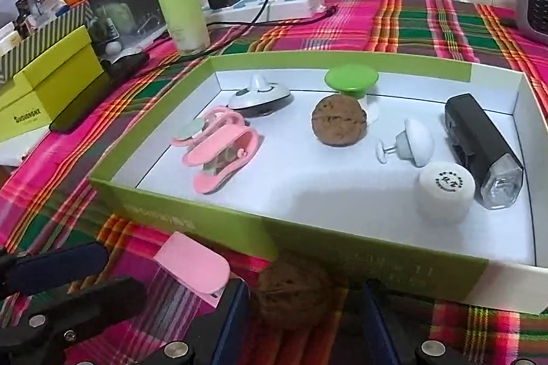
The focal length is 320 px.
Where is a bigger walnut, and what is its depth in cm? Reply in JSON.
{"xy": [339, 119], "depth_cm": 17.0}
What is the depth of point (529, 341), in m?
0.10
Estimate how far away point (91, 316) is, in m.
0.09
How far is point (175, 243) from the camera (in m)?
0.14
